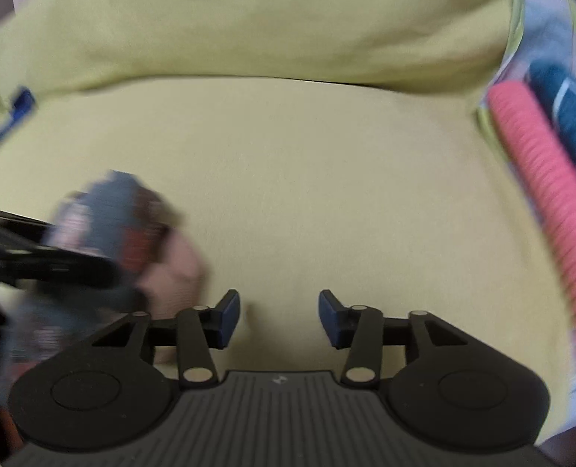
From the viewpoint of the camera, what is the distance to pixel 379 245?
0.224m

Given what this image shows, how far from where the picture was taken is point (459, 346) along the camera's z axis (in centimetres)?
6.2

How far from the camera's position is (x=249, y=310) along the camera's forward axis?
186 mm

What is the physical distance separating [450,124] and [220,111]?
1.247 ft

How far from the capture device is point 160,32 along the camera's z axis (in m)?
0.396

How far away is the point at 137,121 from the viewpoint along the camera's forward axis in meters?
0.384

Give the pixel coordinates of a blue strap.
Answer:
[18,104]

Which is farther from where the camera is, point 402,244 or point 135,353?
point 402,244

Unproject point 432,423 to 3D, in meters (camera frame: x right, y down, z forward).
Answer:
(0.029, 0.037, 0.040)

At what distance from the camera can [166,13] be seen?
0.365 meters

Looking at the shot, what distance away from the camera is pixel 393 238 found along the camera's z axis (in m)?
0.229

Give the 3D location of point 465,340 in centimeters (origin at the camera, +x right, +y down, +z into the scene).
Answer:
(5.4, 3.3, 6.8)

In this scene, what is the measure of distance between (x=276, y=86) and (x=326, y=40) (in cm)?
12.2

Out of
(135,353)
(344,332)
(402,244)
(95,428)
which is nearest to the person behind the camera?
(95,428)

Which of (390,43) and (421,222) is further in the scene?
(390,43)

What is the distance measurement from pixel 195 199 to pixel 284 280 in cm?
12.0

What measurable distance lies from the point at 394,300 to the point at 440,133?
31.3cm

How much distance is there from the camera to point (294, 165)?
0.941ft
